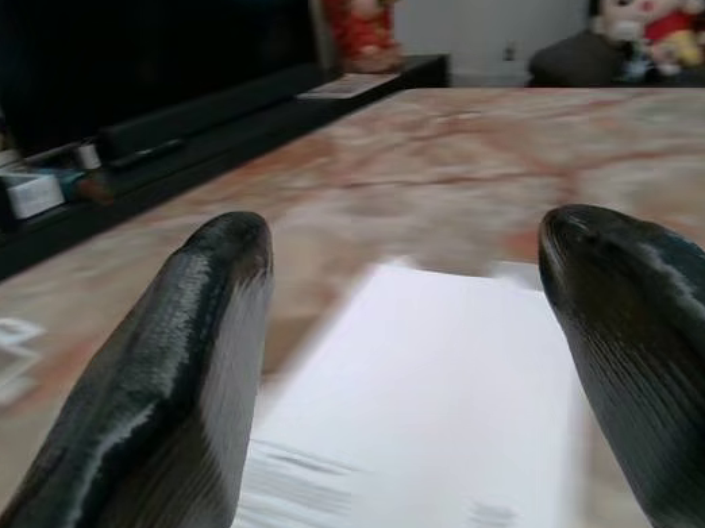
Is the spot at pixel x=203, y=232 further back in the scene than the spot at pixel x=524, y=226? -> No
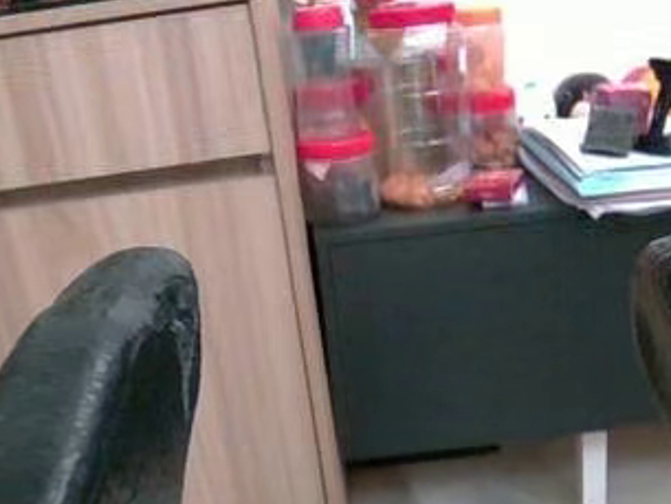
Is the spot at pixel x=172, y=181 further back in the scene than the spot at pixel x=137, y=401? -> Yes
